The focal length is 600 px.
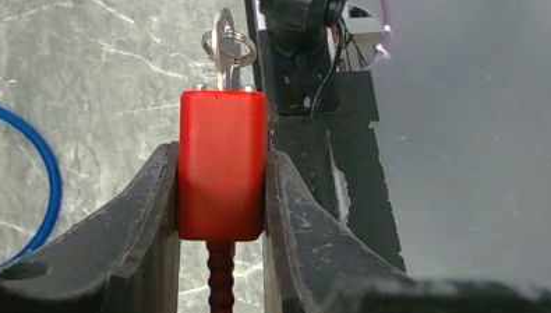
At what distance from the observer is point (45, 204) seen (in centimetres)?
62.9

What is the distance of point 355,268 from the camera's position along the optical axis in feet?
0.250

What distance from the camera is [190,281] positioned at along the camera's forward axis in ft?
0.239

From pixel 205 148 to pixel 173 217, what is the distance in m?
0.027

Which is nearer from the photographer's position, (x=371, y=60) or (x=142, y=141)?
(x=142, y=141)

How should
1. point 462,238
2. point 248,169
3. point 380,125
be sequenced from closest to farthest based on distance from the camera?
1. point 248,169
2. point 462,238
3. point 380,125

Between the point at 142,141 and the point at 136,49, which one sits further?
the point at 136,49

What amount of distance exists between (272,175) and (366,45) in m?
0.619

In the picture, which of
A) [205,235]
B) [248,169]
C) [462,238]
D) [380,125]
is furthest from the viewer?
[380,125]

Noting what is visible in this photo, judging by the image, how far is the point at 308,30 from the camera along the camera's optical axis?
2.101ft

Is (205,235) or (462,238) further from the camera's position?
(462,238)

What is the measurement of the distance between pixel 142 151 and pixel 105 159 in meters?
0.041

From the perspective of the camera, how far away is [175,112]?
26.68 inches

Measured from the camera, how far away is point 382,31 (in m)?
0.718

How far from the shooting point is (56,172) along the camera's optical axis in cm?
63.7

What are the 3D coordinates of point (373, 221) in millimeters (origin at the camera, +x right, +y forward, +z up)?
(100, 635, -65)

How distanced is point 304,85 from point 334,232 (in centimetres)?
59.3

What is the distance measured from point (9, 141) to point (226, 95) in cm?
60.1

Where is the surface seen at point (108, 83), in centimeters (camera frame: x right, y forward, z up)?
(-19.5, 68.9, 8.5)

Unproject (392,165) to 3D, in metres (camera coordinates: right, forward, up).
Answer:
(0.126, 0.662, -0.008)

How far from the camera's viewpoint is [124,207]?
10.1 centimetres

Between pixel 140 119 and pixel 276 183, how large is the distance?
1.897ft

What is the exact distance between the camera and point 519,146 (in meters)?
0.679
